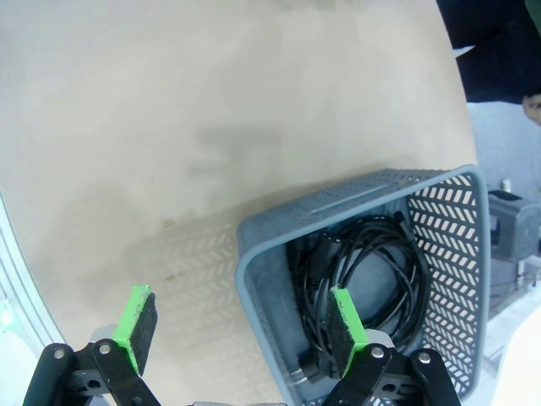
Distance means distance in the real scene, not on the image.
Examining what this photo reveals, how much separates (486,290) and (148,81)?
0.398m

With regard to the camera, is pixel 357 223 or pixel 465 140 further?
pixel 465 140

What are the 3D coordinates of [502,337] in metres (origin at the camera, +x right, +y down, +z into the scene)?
(1.448, 0.788, 1.409)

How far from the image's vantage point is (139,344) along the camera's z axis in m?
0.102

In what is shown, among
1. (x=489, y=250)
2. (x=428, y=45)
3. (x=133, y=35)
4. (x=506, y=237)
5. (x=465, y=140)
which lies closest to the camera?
(x=489, y=250)

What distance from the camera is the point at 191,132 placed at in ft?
0.952

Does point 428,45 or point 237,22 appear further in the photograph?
point 428,45

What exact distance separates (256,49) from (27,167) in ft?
0.916

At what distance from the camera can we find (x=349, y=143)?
0.322 m

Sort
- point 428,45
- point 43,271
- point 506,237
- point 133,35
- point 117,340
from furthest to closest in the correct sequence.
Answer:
1. point 506,237
2. point 428,45
3. point 43,271
4. point 133,35
5. point 117,340

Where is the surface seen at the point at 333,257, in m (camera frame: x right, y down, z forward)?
(0.059, 0.043, 0.283)

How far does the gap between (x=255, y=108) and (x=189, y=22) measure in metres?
0.117

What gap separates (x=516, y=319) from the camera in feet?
4.810

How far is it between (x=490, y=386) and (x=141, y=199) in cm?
185.0

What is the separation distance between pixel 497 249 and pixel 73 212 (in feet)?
5.000

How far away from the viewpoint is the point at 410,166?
1.120 feet

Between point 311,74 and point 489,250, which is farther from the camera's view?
point 311,74

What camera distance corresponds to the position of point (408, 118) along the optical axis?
0.330 meters

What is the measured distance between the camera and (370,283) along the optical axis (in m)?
0.355

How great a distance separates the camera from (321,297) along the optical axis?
0.296 metres

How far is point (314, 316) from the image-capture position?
0.300 meters

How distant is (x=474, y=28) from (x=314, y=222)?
73.3 cm

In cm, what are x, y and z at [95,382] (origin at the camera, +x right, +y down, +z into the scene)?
(-6.0, 5.9, 8.2)
